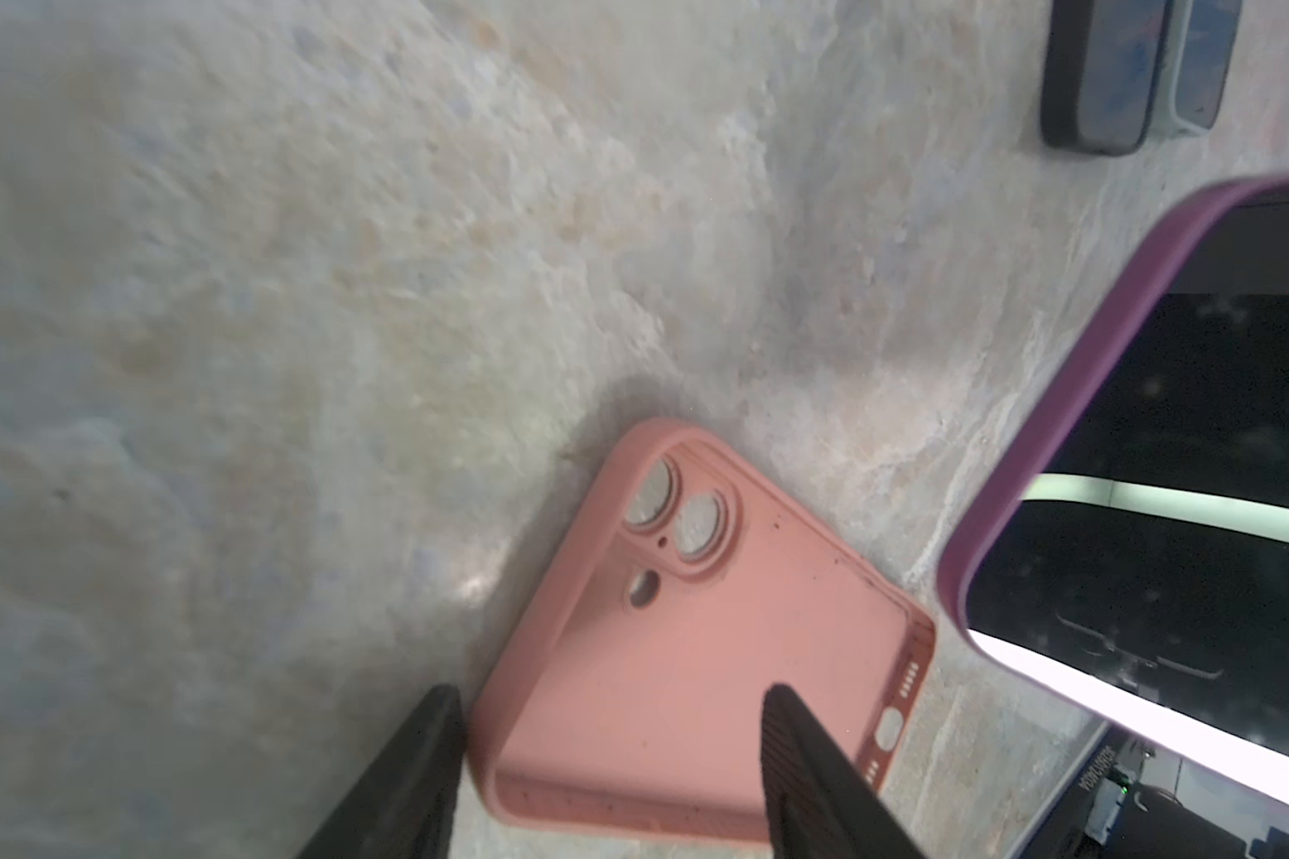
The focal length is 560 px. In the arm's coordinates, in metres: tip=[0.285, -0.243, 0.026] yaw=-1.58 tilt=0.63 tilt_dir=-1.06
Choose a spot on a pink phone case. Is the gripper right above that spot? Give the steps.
Pink phone case: pixel (615, 723)
Going straight down, the gripper lands at: (561, 667)
Offset right in the image: about 0.013 m
Offset up in the image: about -0.017 m
Image right, in the arm's axes = (cos(yaw), sin(yaw)) = (cos(-1.58), sin(-1.58)) = (-0.009, -1.000)
Image up, in the arm's axes = (-sin(yaw), cos(yaw)) = (1.000, -0.009)
Move = offset right * image right + offset up * image up = 0.013 * (-0.009, -1.000) + (-0.017) * (1.000, -0.009) = (-0.017, -0.013) m
New position = tip + move = (0.285, -0.243) + (-0.017, -0.013) = (0.268, -0.256) m
Length of the move = sqrt((-0.017)^2 + (-0.013)^2) = 0.021 m
Lined up (within 0.02 m)? 0.021 >= 0.02, so no
